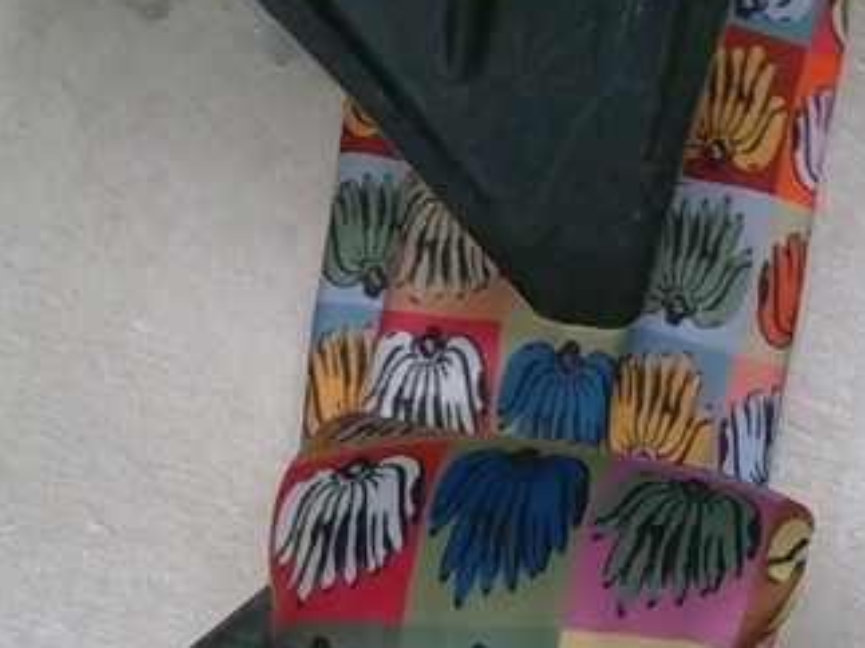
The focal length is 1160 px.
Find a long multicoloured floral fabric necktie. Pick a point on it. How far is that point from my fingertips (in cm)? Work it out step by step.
Where the fingertips would meet: at (489, 592), depth ≈ 14.8 cm
Long multicoloured floral fabric necktie: at (536, 542), depth ≈ 11.9 cm
Forward = object depth - fingertip depth = 11.9 - 14.8 = -2.9 cm
Right of the fingertips ≈ 0.6 cm
Down from the fingertips ≈ -1.0 cm
Total distance = √(forward² + right² + down²) = √((-2.9)² + 0.6² + (-1.0)²) = 3.1 cm
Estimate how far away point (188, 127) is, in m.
0.176
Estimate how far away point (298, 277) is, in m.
0.175
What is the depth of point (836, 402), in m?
0.173
